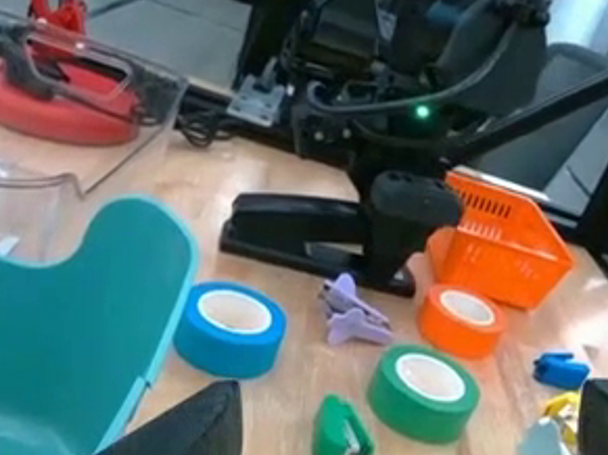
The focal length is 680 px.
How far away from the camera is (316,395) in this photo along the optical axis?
0.381 metres

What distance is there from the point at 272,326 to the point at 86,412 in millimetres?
120

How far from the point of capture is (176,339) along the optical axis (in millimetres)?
380

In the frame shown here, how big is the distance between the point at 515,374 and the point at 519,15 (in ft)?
0.790

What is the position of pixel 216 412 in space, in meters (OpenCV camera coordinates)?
(-0.012, 0.025, 0.091)

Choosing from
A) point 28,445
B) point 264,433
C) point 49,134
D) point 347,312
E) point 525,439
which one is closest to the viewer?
point 28,445

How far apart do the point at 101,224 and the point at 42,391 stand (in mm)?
87

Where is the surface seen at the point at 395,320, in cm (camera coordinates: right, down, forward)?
(6.8, 6.8, 48.9)

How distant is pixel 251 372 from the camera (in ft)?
1.232

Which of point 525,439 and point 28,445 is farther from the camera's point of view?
point 525,439

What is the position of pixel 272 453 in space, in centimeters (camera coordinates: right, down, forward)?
(-1.5, 11.2, 32.8)

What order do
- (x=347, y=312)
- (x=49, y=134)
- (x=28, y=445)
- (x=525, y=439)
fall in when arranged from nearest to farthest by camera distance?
(x=28, y=445) < (x=525, y=439) < (x=347, y=312) < (x=49, y=134)

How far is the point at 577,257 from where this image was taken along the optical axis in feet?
2.422

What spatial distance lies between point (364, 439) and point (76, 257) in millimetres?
165

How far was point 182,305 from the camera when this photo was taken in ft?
0.686

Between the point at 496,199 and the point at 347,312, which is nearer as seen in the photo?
the point at 347,312

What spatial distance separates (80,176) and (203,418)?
49.1 cm

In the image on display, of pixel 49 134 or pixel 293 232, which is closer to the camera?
pixel 293 232

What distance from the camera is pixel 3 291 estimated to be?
301mm

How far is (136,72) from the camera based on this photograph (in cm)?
64.9

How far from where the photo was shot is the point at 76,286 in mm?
295

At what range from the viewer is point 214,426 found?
8.7 centimetres

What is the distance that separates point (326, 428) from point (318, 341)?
0.339 feet
